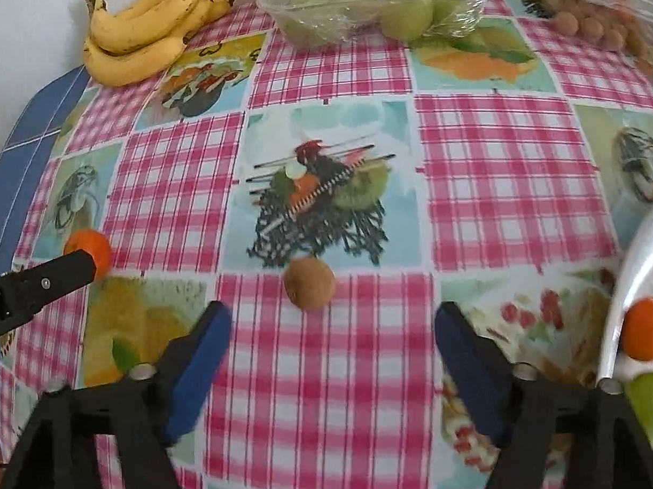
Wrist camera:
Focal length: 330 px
Does the small tan fruit at pixel x=309, y=281 surpass 5 centimetres in width? Answer yes or no.
No
Tell me the distance from the viewpoint to the small tan fruit at pixel x=309, y=281. (in centimetres) Number only.
15
